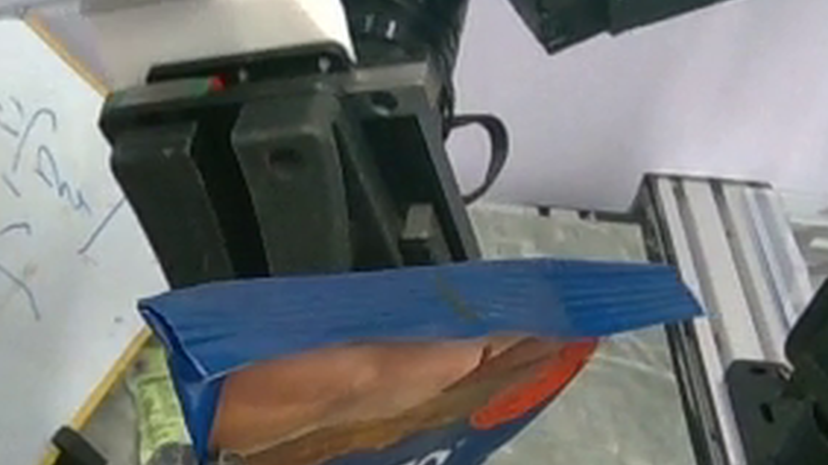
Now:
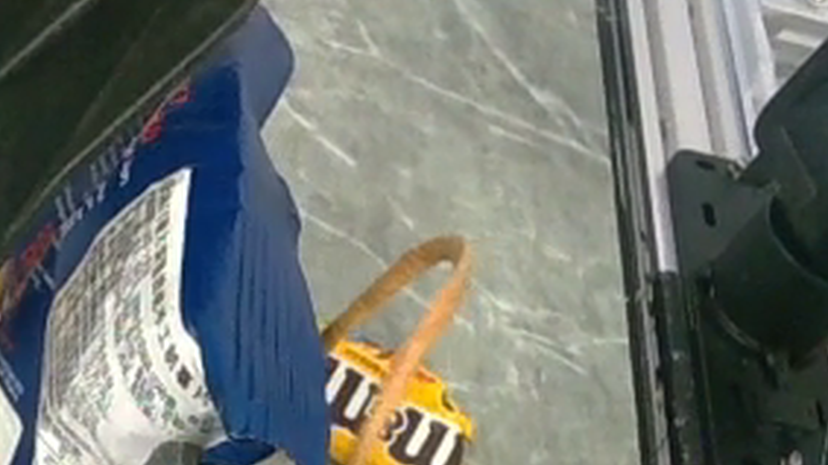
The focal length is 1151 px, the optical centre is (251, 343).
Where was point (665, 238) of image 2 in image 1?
[732, 438]
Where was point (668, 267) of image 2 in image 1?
[738, 463]
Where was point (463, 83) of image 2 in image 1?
hidden
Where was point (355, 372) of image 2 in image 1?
out of view
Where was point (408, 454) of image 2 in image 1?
out of view
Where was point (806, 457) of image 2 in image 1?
out of view
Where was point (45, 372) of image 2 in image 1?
out of view
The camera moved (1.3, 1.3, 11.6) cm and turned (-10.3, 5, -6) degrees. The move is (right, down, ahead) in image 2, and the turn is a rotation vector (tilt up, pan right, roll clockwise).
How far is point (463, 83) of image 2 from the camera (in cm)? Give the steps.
Match in image 1: hidden, so can't triangulate
Depth ≈ 61.7 cm
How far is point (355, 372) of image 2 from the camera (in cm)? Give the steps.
Match in image 1: out of view, so can't triangulate
Depth ≈ 46.7 cm
